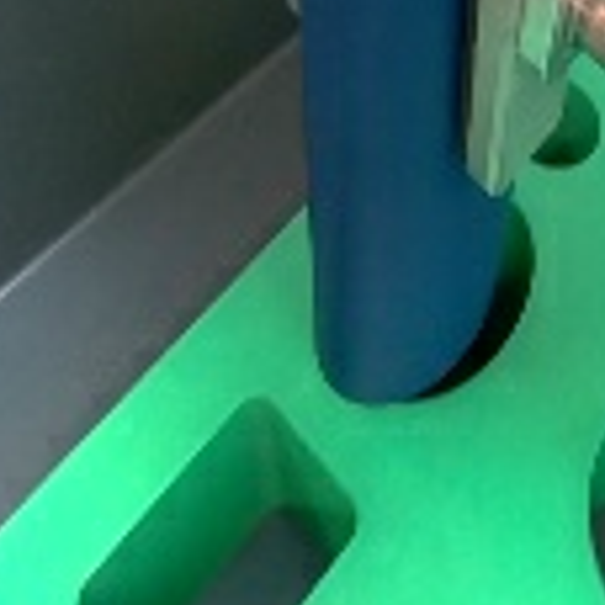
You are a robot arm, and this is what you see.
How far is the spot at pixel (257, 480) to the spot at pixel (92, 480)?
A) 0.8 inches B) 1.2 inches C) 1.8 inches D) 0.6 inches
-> C
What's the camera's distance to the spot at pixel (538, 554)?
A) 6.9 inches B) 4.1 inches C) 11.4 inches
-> A
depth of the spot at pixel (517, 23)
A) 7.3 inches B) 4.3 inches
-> B
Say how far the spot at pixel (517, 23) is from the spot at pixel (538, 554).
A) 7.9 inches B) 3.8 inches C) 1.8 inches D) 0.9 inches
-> B
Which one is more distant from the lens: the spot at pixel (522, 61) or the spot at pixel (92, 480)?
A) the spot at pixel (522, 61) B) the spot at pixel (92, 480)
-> B
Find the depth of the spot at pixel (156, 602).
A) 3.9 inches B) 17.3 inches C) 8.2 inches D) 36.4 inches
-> C
